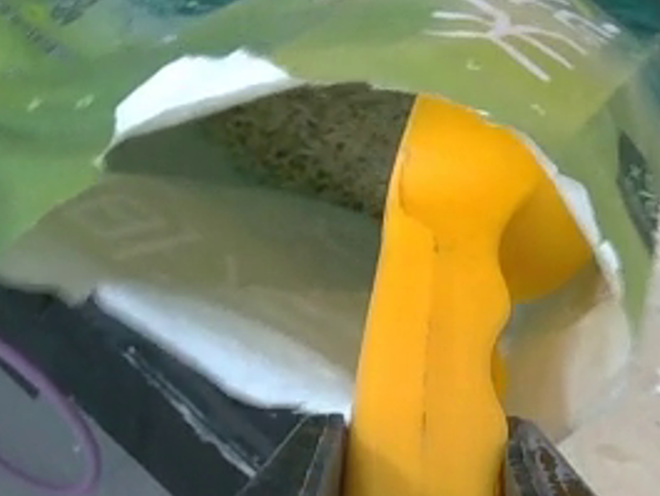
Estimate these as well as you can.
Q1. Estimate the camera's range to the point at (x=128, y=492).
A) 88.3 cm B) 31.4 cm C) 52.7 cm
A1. C) 52.7 cm

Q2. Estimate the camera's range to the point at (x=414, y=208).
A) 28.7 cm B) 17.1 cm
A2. B) 17.1 cm

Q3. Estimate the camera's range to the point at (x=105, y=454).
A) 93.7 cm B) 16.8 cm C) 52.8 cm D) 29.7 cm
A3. C) 52.8 cm

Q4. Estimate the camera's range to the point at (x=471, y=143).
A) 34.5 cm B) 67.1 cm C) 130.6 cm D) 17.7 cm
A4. D) 17.7 cm

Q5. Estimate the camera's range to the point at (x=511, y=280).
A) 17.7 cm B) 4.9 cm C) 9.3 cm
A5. A) 17.7 cm

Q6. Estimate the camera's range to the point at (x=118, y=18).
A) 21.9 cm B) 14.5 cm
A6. A) 21.9 cm

